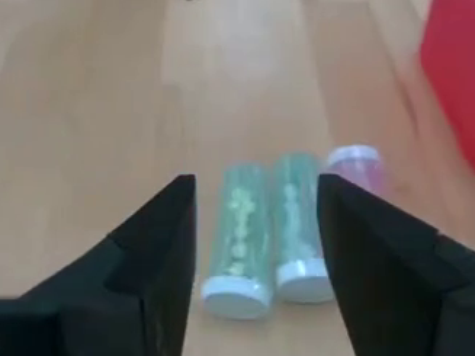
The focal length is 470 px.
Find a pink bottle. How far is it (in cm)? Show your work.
Pixel: (355, 162)
Edge pixels: (332, 152), (382, 174)
Span in pixels = sqrt((382 - 332)**2 + (174 - 152)**2) = 55 px
Actual span ~ 2.5 cm
Distance from the camera = focal length * actual span / span in pixels = 470 * 2.5 / 55 = 21.4 cm
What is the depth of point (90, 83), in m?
0.274
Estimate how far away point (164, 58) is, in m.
0.290
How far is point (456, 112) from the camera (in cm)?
25.9
